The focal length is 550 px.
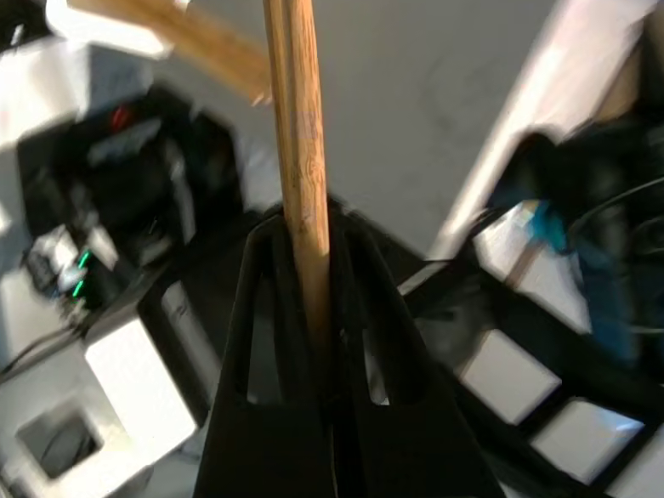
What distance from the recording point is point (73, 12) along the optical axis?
28.5 centimetres

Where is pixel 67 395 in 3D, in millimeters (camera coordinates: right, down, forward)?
(-227, 126, 444)

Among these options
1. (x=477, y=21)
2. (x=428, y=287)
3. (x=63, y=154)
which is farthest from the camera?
(x=63, y=154)

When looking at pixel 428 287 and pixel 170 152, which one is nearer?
pixel 428 287

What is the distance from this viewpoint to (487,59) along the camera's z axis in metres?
0.236

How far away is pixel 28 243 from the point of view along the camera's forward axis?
63.5cm

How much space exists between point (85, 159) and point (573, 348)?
0.559 meters

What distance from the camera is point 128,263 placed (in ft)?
2.464

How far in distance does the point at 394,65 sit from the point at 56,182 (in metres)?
0.520

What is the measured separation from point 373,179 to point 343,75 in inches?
2.15

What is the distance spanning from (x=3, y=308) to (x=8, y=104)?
0.869ft

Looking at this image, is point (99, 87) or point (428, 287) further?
point (99, 87)

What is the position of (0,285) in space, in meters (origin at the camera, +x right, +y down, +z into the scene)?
(-0.413, 0.046, 0.637)

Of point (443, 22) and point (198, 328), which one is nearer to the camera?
point (443, 22)

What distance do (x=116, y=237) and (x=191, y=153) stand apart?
15.4cm

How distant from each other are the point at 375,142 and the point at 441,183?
0.124 ft

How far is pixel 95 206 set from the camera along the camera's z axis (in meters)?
0.684

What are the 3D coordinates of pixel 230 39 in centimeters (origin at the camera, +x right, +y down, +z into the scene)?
(-5.4, -11.0, 28.9)

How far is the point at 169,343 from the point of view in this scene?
1.589ft

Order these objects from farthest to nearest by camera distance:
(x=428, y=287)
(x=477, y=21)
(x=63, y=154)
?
(x=63, y=154) > (x=428, y=287) > (x=477, y=21)

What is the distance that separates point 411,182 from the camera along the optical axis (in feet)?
0.846

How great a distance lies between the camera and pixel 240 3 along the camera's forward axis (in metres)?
0.316

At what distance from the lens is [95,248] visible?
0.707m
